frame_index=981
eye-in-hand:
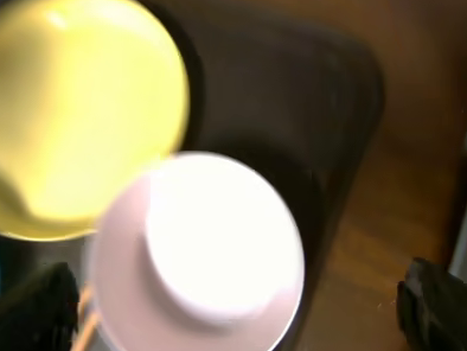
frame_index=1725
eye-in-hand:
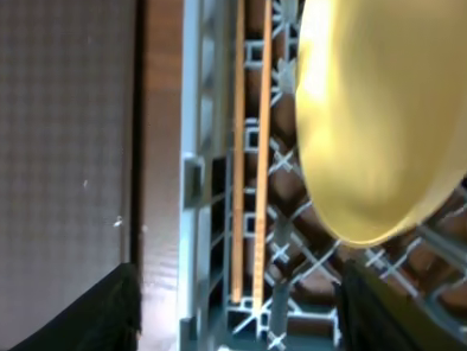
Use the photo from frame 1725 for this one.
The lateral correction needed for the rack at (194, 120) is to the left.
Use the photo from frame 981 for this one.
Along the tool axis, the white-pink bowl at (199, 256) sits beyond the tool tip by 13 centimeters.
